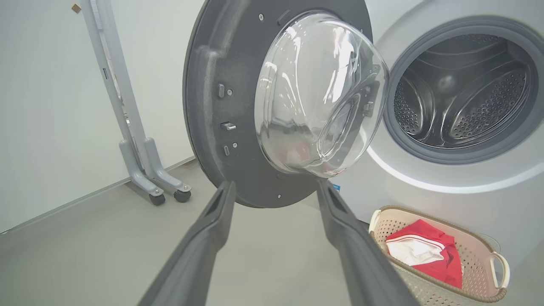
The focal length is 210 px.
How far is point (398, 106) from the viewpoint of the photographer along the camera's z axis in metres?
0.504

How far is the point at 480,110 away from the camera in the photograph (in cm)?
44.9

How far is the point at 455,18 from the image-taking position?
15.20 inches

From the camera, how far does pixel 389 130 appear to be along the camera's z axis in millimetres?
513

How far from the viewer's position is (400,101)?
1.656ft

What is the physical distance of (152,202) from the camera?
1.914ft

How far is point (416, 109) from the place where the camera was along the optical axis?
509 millimetres

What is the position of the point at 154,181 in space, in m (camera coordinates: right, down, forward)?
(-0.374, 0.054, 0.651)

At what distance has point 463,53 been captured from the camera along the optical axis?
42.6cm

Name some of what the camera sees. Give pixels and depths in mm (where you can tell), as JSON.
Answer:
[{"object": "washing machine door", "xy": [238, 106]}, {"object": "basket", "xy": [497, 272]}, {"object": "grey wheeled stand", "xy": [145, 170], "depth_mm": 656}]
